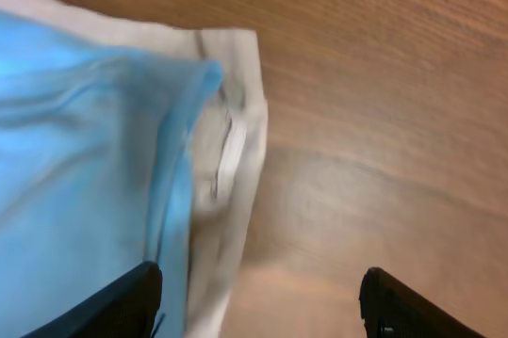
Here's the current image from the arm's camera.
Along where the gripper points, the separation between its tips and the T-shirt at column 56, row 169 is 4.4 centimeters.
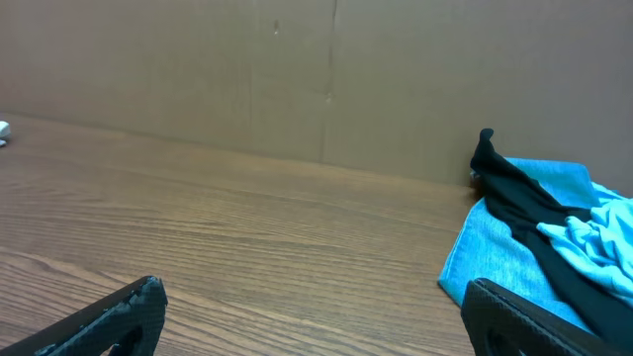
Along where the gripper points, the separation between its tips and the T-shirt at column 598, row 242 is 24.3 centimeters.
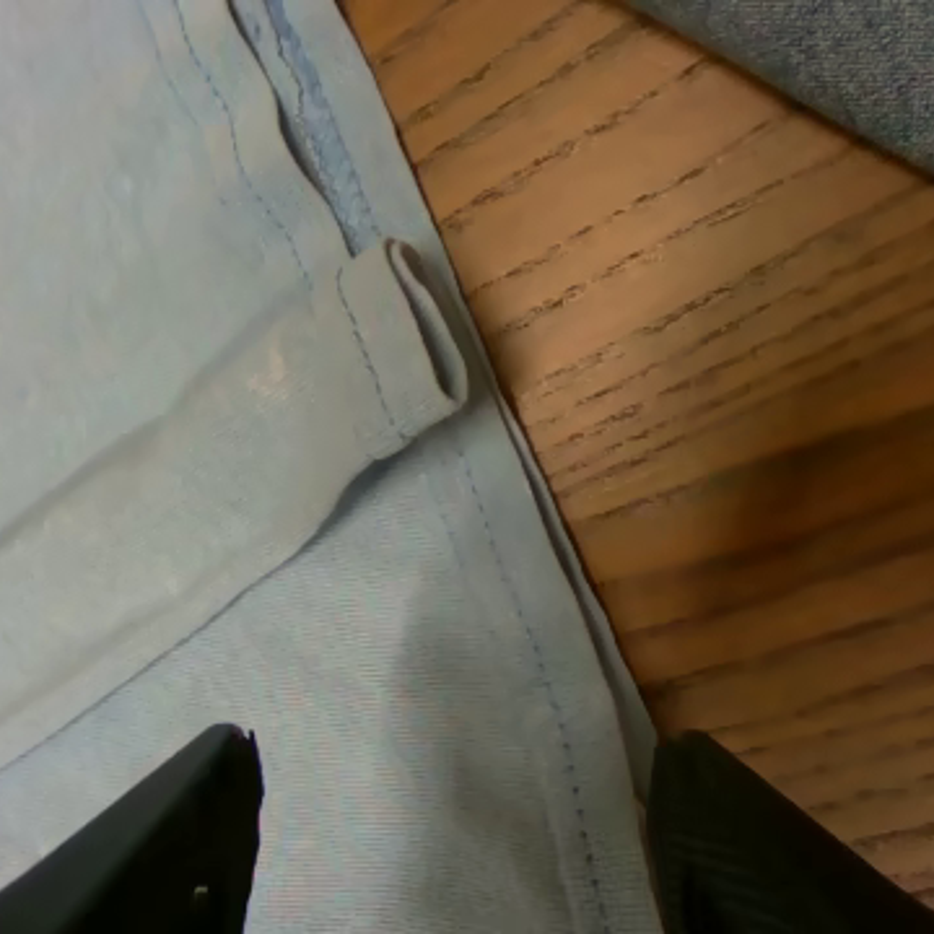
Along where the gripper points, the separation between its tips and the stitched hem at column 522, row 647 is 4.1 centimeters.
